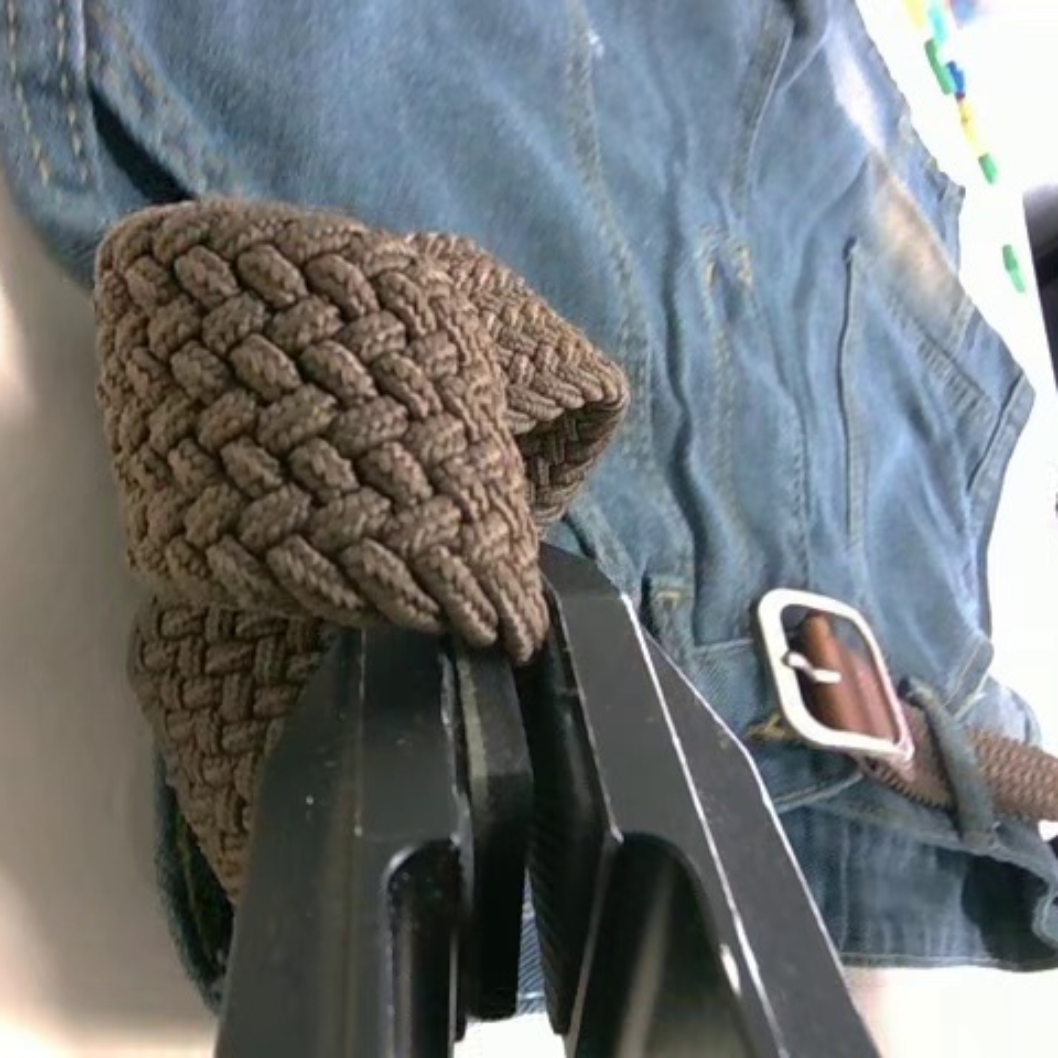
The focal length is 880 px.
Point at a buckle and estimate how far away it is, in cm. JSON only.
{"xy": [851, 710], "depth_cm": 22.9}
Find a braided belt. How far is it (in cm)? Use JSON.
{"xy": [355, 417], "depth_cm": 6.9}
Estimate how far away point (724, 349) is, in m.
0.255
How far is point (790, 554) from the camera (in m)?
0.256
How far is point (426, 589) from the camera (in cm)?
6.7
